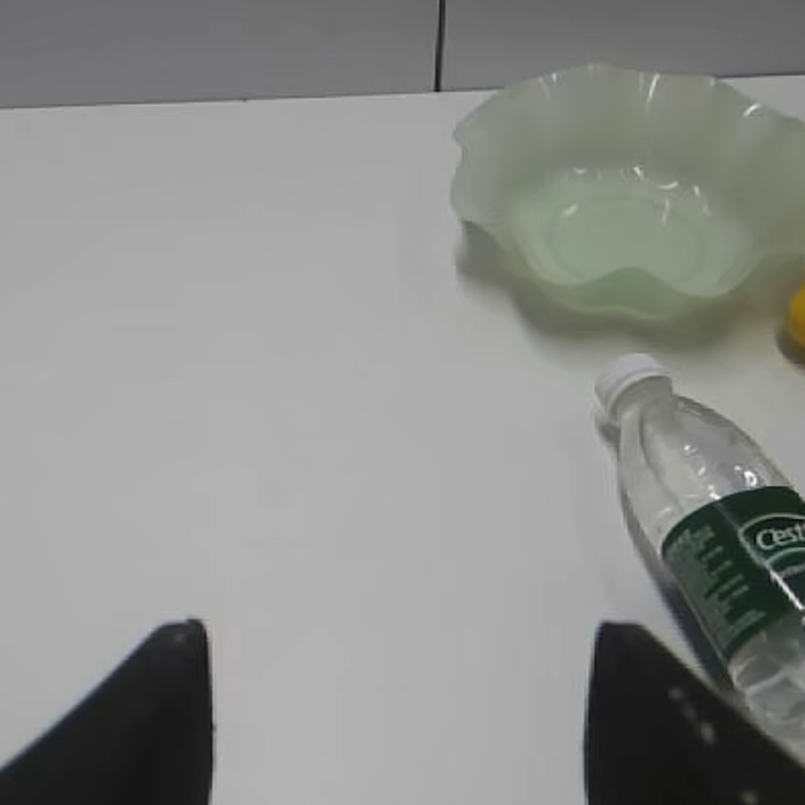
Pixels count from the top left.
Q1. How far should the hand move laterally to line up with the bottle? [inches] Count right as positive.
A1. +5.2

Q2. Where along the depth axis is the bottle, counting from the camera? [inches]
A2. 14.7

